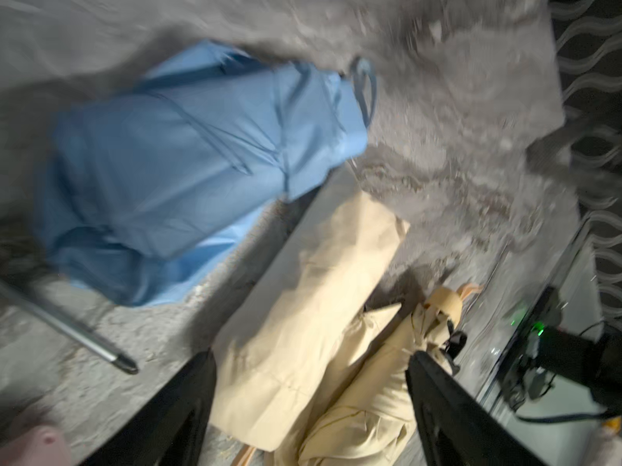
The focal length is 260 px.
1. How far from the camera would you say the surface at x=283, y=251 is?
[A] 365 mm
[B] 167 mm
B
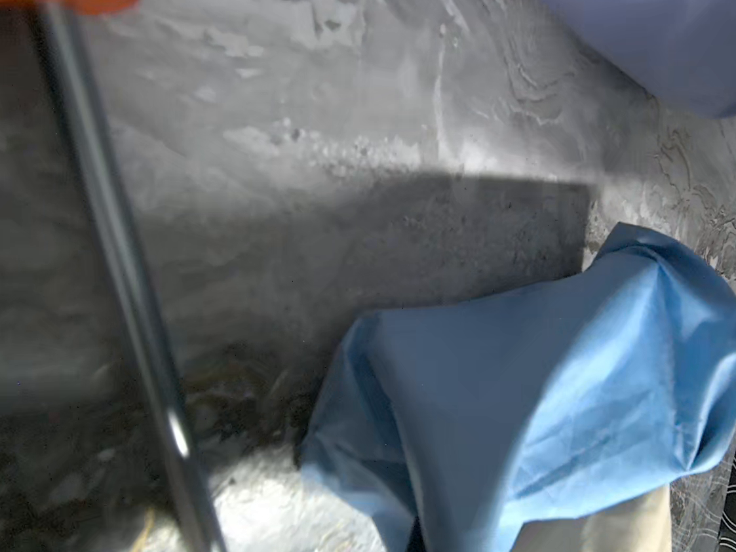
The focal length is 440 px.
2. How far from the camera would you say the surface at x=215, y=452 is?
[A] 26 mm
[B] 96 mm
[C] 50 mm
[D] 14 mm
B
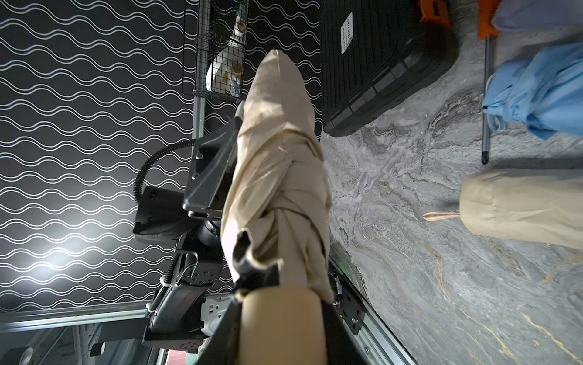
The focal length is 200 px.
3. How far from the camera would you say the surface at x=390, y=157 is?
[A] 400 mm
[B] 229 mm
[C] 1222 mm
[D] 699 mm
A
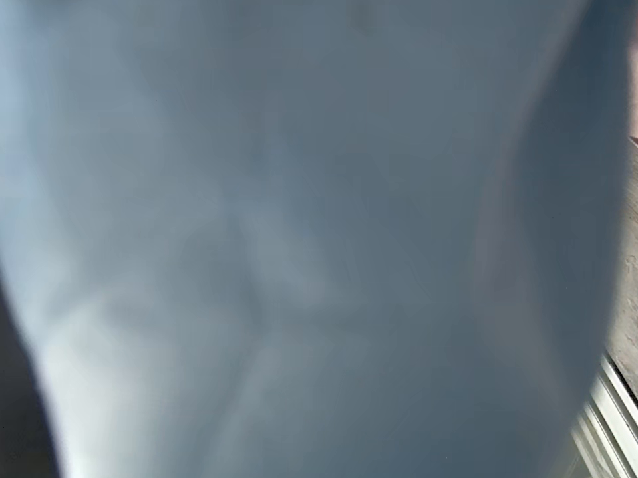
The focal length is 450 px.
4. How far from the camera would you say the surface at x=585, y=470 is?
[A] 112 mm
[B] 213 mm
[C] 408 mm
C
